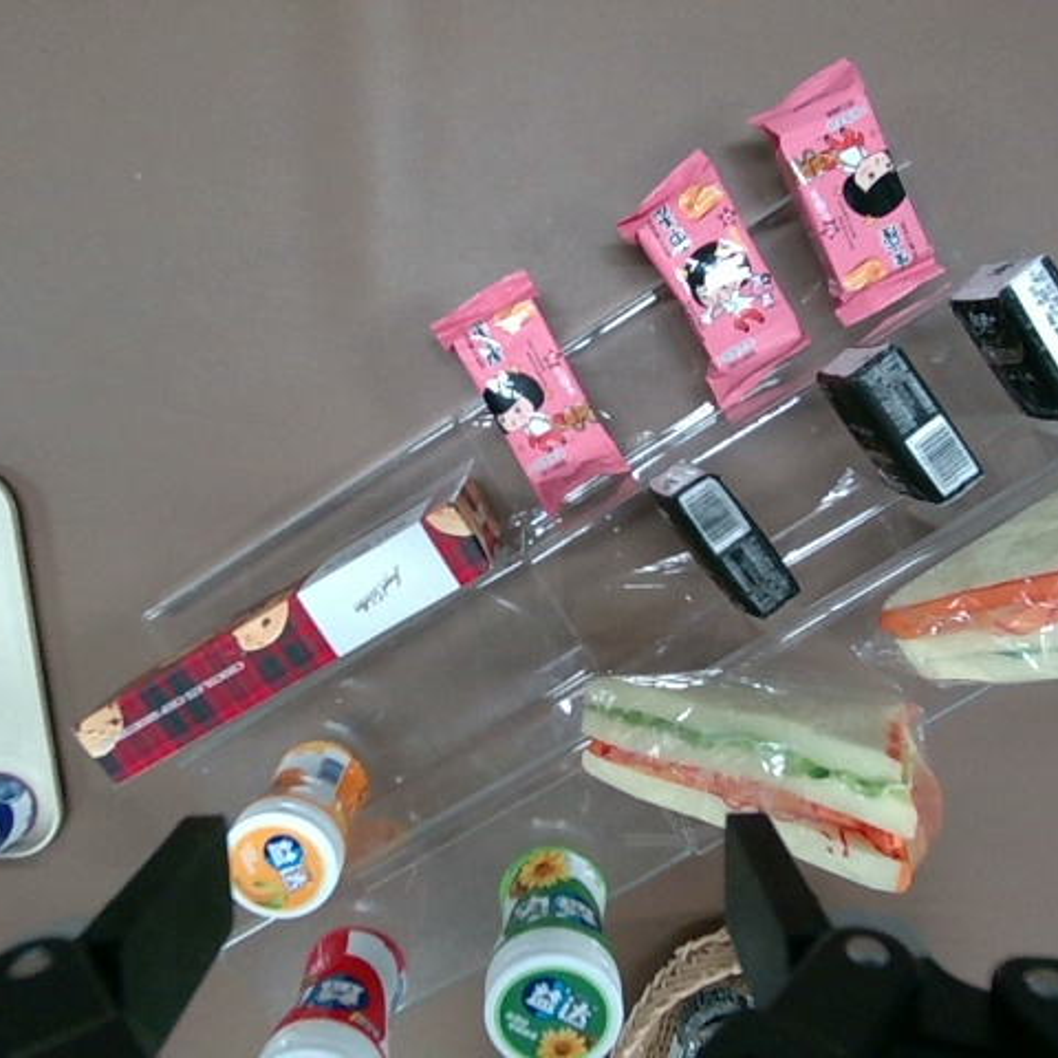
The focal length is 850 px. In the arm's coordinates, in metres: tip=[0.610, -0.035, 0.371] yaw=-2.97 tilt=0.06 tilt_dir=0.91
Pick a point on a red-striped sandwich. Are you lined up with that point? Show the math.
Red-striped sandwich: pixel (761, 763)
Going straight down, the gripper lands at: (549, 526)
Error right in the image: about 0.084 m
Error up in the image: about -0.064 m
Image right, in the arm's axes = (cos(yaw), sin(yaw)) = (cos(-2.97), sin(-2.97)) = (-0.985, -0.171)
Image up, in the arm's axes = (-sin(yaw), cos(yaw)) = (0.171, -0.985)
Move = error right * image right + error up * image up = 0.084 * (-0.985, -0.171) + (-0.064) * (0.171, -0.985) = (-0.094, 0.049) m
Goal = tip + move = (0.610, -0.035) + (-0.094, 0.049) = (0.516, 0.014) m
Distance to move = sqrt((-0.094)^2 + 0.049^2) = 0.106 m
Lined up (within 0.02 m)? 0.106 >= 0.02, so no
